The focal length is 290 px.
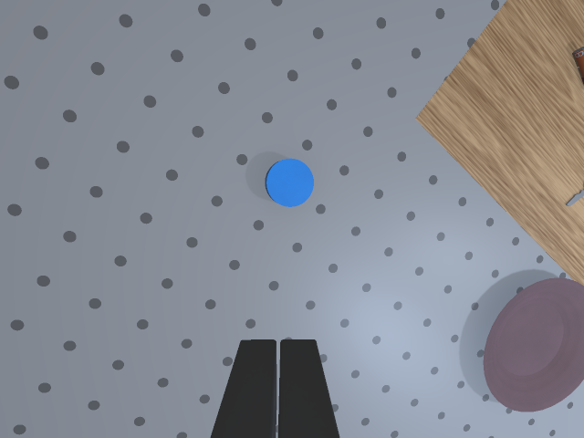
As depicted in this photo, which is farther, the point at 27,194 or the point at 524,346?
the point at 524,346

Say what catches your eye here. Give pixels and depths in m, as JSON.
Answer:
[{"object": "plate", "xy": [537, 346], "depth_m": 0.405}, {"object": "cap", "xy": [289, 182], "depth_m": 0.294}]

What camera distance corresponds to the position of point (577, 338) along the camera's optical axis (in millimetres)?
409

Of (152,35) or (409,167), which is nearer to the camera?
(152,35)

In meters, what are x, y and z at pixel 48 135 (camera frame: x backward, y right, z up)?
(-0.263, -0.217, 0.075)

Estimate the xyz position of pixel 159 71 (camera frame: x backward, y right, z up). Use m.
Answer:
(-0.273, -0.123, 0.137)

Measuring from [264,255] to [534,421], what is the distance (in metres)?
0.48

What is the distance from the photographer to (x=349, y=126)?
1.033 feet

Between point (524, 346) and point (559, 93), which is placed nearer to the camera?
point (559, 93)

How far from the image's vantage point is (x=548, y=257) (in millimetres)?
393

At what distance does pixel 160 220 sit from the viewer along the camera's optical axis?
0.29 meters

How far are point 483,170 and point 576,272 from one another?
21.5cm

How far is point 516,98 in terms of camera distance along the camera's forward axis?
349mm

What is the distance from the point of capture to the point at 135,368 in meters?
0.31

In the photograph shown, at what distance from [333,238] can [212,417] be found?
243 mm

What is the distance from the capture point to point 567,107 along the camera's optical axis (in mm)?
365

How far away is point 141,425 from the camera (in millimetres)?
317

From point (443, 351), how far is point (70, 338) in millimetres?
427
